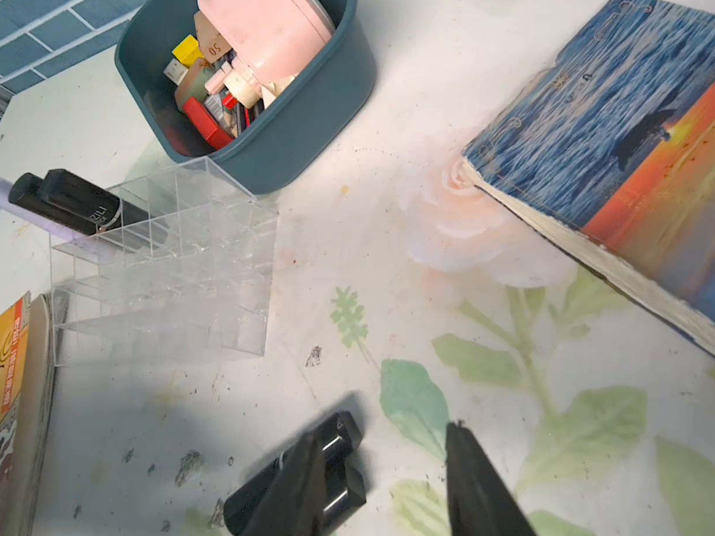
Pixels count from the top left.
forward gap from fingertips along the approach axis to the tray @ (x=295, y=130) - 0.198 meters
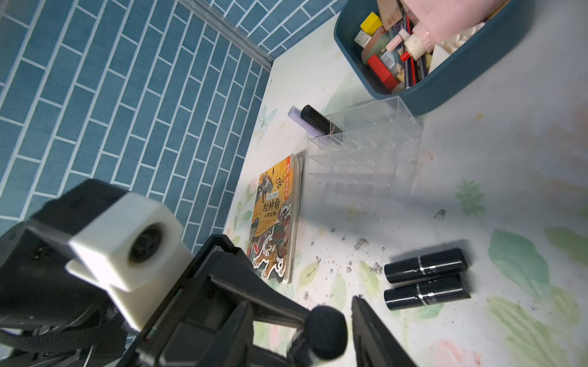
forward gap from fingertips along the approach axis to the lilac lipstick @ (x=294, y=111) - 0.255 meters
